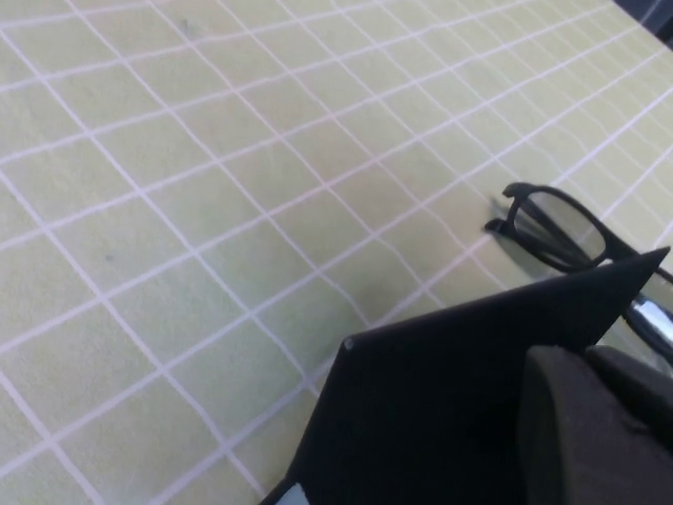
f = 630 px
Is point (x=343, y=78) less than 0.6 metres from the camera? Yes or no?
Yes
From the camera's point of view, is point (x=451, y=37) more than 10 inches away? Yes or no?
Yes
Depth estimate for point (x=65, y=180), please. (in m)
0.286
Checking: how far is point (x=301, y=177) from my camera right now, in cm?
34.8
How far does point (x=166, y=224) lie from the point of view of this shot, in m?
0.293
